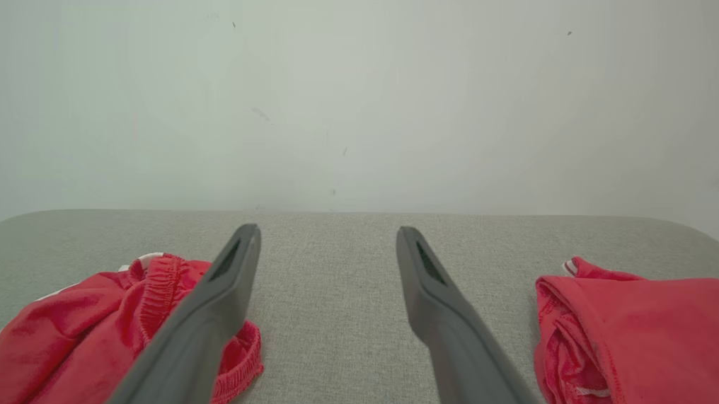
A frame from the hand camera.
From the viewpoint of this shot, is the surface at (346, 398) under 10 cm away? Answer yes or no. No.
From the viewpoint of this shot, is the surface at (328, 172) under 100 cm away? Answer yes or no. Yes.
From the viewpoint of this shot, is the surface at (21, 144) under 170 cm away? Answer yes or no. Yes.
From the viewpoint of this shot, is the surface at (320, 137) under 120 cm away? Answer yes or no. Yes.
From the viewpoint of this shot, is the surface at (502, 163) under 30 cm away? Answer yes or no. No.
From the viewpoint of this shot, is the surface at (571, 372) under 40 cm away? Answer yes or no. Yes.
